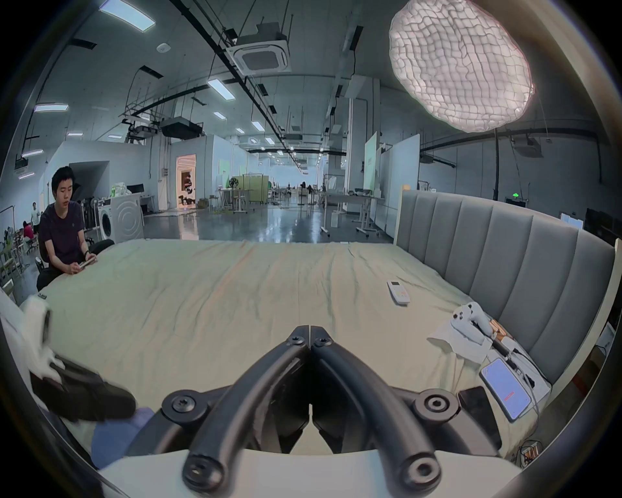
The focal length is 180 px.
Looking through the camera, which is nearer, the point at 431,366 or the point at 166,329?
the point at 431,366

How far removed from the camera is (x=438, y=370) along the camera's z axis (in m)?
0.26

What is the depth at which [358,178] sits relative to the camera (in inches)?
213.93

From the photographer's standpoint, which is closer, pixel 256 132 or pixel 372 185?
pixel 372 185

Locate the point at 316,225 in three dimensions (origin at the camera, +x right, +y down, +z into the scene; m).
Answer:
(0.122, -0.522, 4.071)

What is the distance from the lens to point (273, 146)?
6.72m

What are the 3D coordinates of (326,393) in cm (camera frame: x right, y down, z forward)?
(0.7, 6.4, 6.5)

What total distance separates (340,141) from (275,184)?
308.8 cm

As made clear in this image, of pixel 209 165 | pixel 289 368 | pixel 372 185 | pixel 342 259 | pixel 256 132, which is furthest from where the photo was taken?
pixel 256 132

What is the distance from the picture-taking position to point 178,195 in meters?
5.93

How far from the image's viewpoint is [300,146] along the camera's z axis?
6.80 m

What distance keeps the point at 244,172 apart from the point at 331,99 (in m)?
4.38

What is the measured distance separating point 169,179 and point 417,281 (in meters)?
8.45

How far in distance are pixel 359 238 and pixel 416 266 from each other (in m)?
2.48

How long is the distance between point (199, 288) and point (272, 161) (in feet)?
23.35

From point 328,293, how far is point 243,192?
630.5 centimetres

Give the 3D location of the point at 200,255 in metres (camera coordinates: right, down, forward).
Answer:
(-0.540, 0.029, 0.791)

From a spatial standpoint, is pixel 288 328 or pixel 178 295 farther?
pixel 178 295

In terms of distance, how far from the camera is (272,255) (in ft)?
2.77

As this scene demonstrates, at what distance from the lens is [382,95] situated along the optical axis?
4.56 m

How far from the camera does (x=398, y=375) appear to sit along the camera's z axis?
27.5cm

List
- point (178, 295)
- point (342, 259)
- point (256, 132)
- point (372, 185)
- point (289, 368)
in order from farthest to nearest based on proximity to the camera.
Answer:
point (256, 132)
point (372, 185)
point (342, 259)
point (178, 295)
point (289, 368)

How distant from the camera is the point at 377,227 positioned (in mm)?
4070
